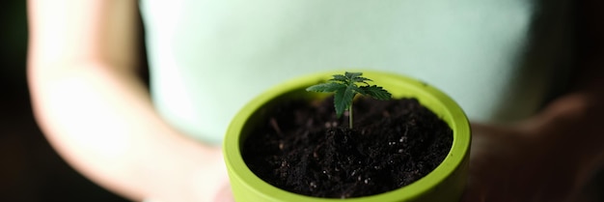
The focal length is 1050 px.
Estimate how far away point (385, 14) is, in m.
0.780
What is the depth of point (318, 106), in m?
0.671
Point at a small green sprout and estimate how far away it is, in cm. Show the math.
Position in the image: (349, 91)
Opposite edges: (306, 90), (391, 95)
Apparent size = sqrt((391 - 306)**2 + (95 - 90)**2) = 85 px
True size ~ 4.8 cm
Distance from the camera = focal length * true size / apparent size = 1050 * 4.8 / 85 = 59.3 cm
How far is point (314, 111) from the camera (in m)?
0.668
